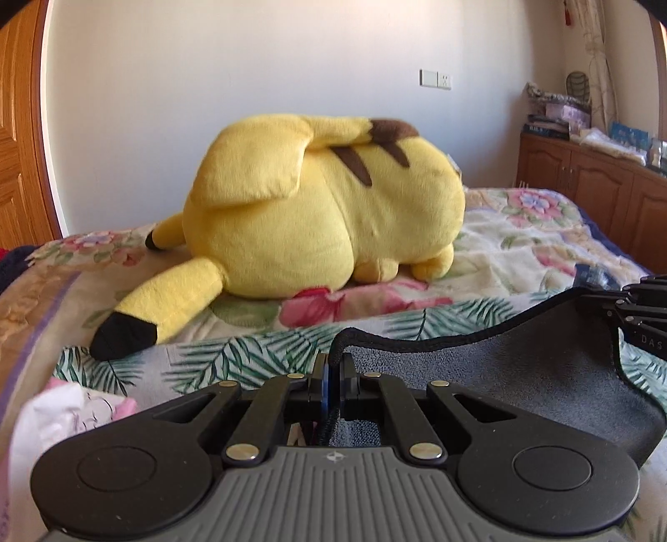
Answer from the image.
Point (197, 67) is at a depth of 0.943 m.
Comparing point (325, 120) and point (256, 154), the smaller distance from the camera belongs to point (256, 154).
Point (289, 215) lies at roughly 0.320 m from the camera.
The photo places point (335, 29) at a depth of 0.972 m.
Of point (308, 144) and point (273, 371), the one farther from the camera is point (308, 144).
